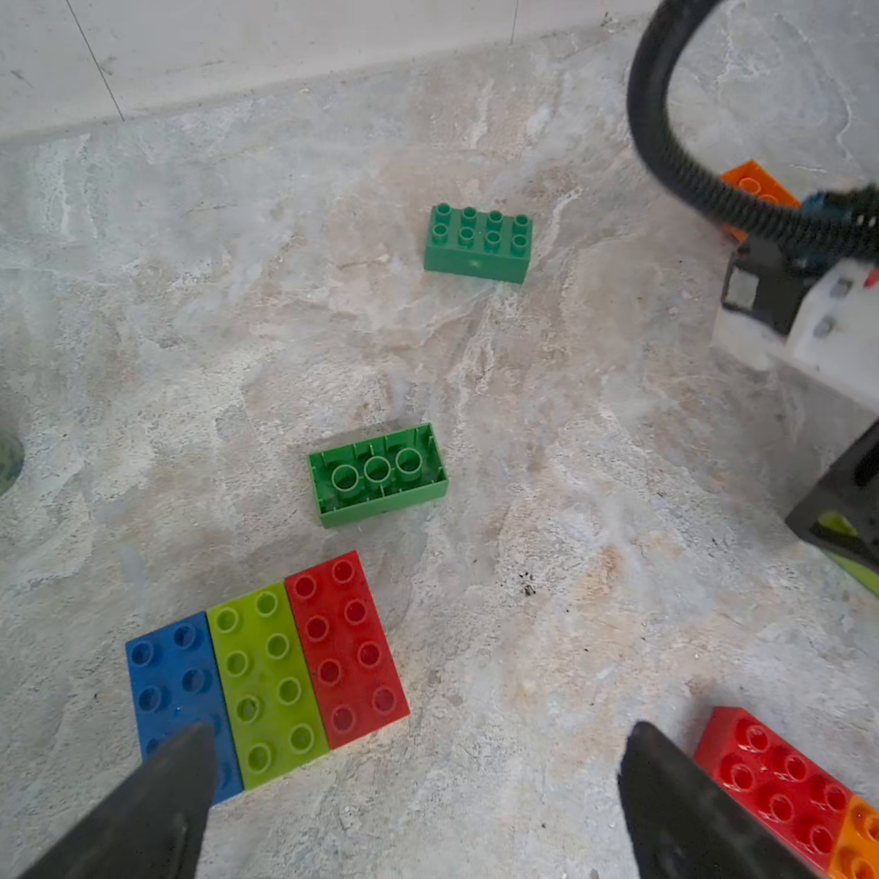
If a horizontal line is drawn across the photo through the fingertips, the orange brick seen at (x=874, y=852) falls below it.
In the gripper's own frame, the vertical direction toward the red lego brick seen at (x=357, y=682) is down.
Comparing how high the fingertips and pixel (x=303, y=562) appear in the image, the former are lower.
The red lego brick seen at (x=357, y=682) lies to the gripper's left.
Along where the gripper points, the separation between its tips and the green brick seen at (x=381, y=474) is 153 millimeters.
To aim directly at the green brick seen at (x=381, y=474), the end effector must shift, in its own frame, down.
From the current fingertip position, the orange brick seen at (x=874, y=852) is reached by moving 173 millimeters right, 120 millimeters down and 41 millimeters forward.
